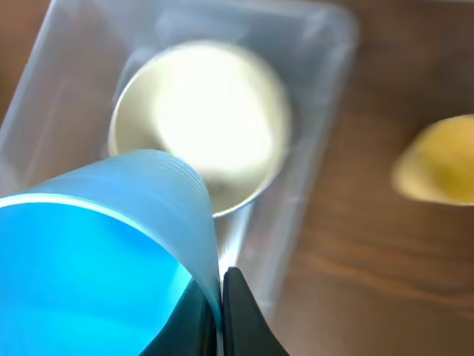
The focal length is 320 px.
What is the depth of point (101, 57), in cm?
40.5
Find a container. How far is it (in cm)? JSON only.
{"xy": [102, 36], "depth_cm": 40.4}
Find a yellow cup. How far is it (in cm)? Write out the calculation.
Location: (459, 167)
Edge pixels: (459, 117), (459, 204)
Apparent size = 204 - 117 = 87 px
Physical size: about 7.4 cm
Depth = focal length * physical size / apparent size = 320 * 7.4 / 87 = 27.2 cm
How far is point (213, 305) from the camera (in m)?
0.07
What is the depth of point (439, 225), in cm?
33.4
